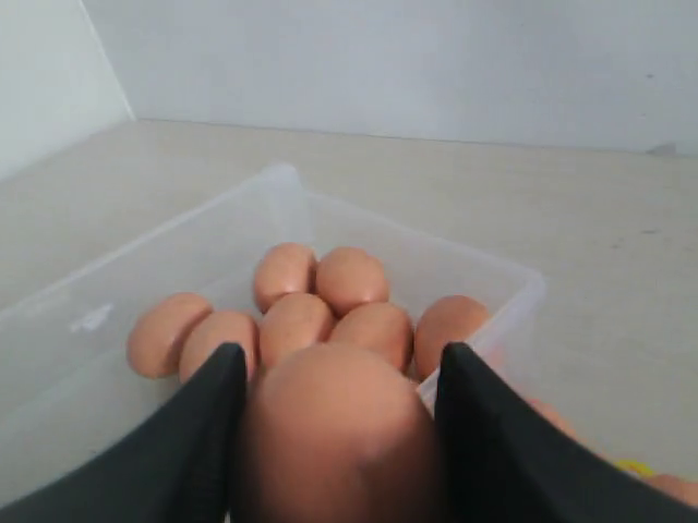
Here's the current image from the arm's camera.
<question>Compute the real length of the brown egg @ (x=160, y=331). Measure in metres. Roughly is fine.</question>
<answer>0.06 m</answer>
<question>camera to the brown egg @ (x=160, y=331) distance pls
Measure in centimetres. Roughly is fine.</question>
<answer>32 cm</answer>
